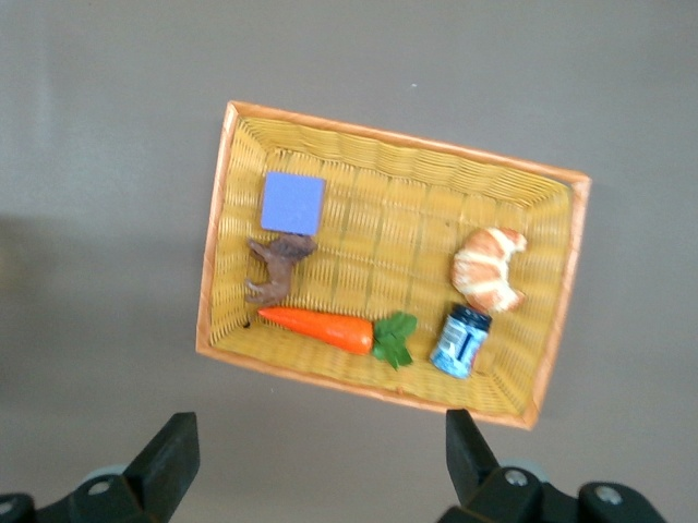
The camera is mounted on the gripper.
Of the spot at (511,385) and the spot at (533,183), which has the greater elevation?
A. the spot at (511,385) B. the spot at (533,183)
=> B
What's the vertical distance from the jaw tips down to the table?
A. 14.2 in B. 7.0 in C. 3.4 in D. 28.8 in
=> A
